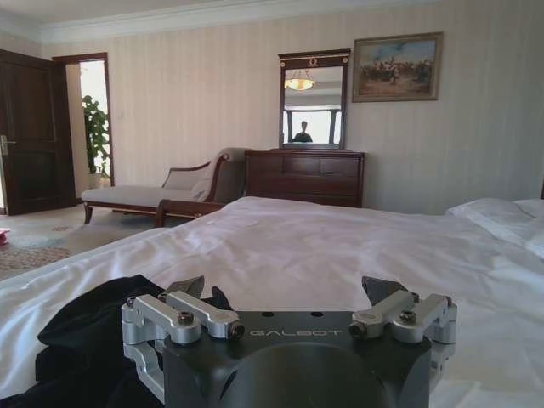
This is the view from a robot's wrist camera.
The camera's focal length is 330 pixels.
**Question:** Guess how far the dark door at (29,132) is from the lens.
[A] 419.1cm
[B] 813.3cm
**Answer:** [A]

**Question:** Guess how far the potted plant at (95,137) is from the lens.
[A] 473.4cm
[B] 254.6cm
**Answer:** [A]

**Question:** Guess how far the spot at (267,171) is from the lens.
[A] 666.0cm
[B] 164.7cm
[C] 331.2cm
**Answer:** [C]

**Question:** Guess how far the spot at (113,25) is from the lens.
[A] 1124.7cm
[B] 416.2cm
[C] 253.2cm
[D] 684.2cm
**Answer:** [B]

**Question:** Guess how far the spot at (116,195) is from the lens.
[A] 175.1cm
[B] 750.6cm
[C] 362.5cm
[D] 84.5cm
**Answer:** [C]

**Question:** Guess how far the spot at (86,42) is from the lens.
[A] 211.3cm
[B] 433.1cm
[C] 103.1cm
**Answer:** [B]

